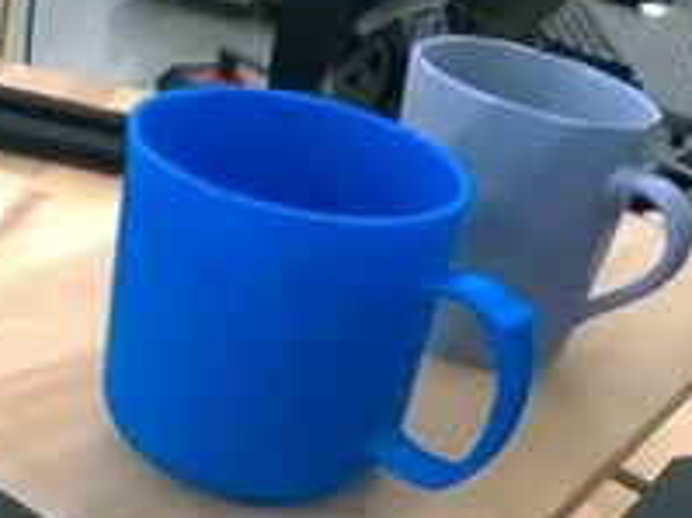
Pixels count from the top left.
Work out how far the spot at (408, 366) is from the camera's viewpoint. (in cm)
The camera is 31.0 cm from the spot at (408, 366).

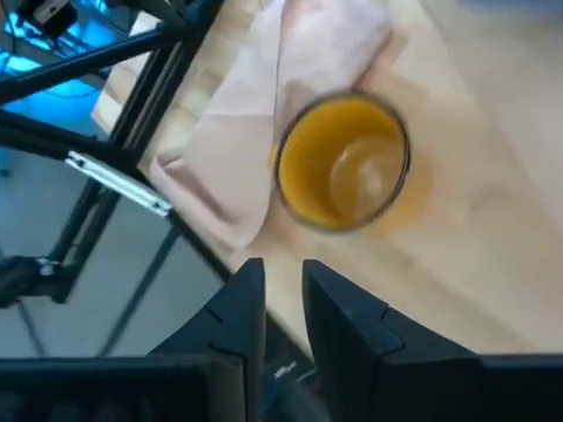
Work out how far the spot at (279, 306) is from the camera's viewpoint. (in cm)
The camera is 40.9 cm from the spot at (279, 306).

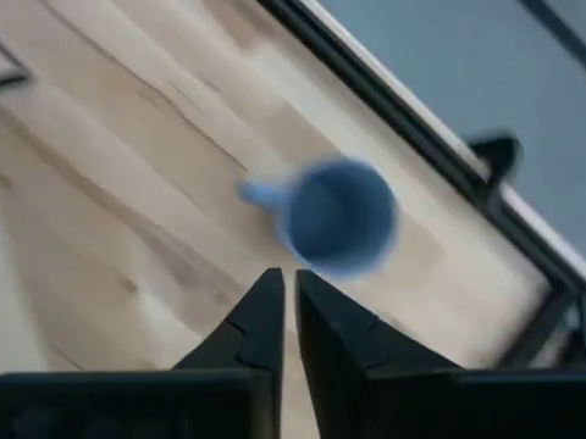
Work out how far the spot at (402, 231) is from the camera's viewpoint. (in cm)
The camera is 42.2 cm from the spot at (402, 231).

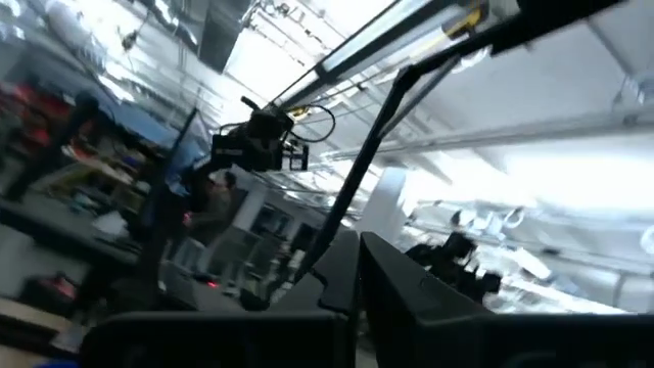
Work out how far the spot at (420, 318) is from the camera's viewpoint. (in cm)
The camera is 5.6 cm from the spot at (420, 318).

